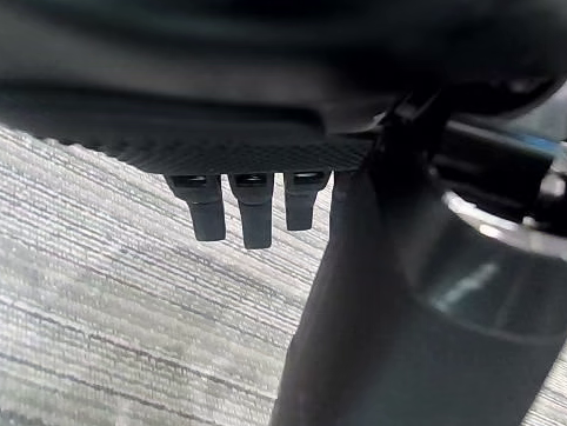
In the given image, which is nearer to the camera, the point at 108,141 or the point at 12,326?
the point at 108,141

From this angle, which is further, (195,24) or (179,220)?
(179,220)

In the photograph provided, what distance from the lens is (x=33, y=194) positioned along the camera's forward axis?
8.04 inches

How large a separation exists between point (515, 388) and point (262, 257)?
0.637 feet

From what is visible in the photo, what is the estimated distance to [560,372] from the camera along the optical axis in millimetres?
336

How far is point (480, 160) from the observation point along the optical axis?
6.5cm

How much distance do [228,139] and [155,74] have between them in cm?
2.1

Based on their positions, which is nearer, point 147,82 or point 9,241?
point 147,82

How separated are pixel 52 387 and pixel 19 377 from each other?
0.015m

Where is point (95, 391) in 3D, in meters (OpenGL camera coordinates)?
(-0.094, -0.089, -0.185)

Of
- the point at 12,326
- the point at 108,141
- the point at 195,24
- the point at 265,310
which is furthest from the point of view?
the point at 265,310

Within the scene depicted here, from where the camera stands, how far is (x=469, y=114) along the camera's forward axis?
64 millimetres

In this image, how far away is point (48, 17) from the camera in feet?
0.152

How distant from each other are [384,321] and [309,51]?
50mm

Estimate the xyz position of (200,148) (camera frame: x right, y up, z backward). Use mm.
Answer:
(-18, 14, -78)

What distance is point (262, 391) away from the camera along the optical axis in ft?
0.722

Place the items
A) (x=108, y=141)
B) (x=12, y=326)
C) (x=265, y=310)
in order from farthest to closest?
1. (x=265, y=310)
2. (x=12, y=326)
3. (x=108, y=141)

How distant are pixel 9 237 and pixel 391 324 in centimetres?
20.6

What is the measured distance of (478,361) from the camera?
0.207 ft

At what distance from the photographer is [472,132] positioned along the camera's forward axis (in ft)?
0.207

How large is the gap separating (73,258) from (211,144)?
16.6 cm

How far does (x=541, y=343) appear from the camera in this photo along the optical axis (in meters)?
0.062

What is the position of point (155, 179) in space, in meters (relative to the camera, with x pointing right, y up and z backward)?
(-0.083, 0.022, -0.236)
